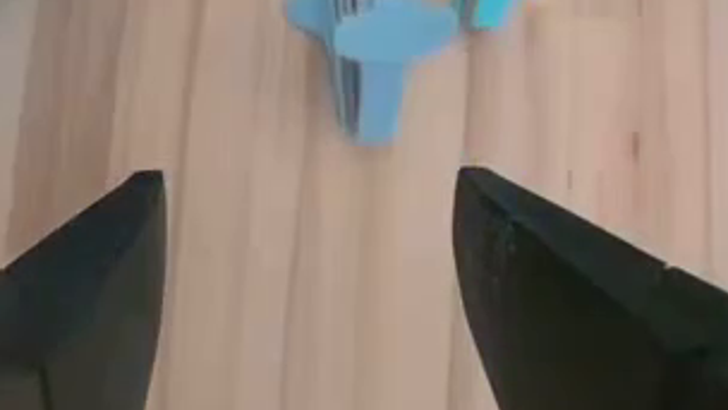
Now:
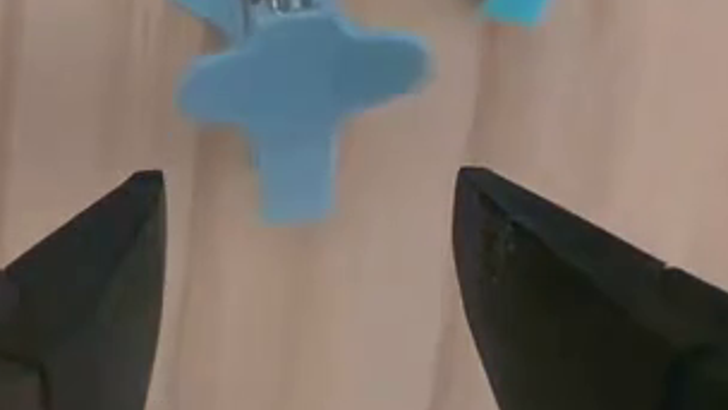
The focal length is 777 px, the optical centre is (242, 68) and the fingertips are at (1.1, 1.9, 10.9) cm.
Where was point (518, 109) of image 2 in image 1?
[492, 88]
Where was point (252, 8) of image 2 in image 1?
[342, 18]
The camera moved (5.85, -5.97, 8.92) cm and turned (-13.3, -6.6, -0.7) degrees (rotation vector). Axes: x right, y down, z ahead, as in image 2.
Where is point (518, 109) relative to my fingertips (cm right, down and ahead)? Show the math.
Match in image 1: (492, 88)
Lens distortion: small
Without the rotation = (492, 88) rotated by (13.3, 6.6, 0.7) degrees = (603, -94)
Shift in y = -94 − 109 = -203 px
Pixels from centre = -94 − 68 = -162 px
Depth = (focal length × move down − pixels from centre × move ahead) / shift = (777 × (-5.97) − (-162) × 8.92) / (-203) = (-4638.69 − (-1445.04)) / (-203) = -3193.65 / (-203) = 15.7 cm
Right of the camera = (x − centre x) × depth / focal length = (518 − 242) × 15.7 / 777 = 5.6 cm
Down from the camera = (y − centre y) × depth / focal length = (109 − 68) × 15.7 / 777 = 0.8 cm
Offset = (right, down, depth) − fingertips = (5.6, 0.8, 15.7) − (1.1, 1.9, 10.9) = (4.5, -1.1, 4.8) cm
Between the fingers? no
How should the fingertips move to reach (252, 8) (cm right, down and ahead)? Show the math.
Match in image 1: (342, 18)
Lens distortion: small
Without the rotation = (342, 18) rotated by (13.3, 6.6, 0.7) degrees = (444, -171)
Shift in x = 444 − 252 = 192 px
Pixels from centre = 444 − 242 = 202 px
Depth = (focal length × move right − pixels from centre × move ahead) / shift = (777 × 5.85 − 202 × 8.92) / 192 = (4545.45 − 1801.84) / 192 = 2743.61 / 192 = 14.3 cm
Right of the camera = (x − centre x) × depth / focal length = (252 − 242) × 14.3 / 777 = 0.2 cm
Down from the camera = (y − centre y) × depth / focal length = (8 − 68) × 14.3 / 777 = -1.1 cm
Offset = (right, down, depth) − fingertips = (0.2, -1.1, 14.3) − (1.1, 1.9, 10.9) = (-0.9, -3.0, 3.4) cm
Between the fingers? no
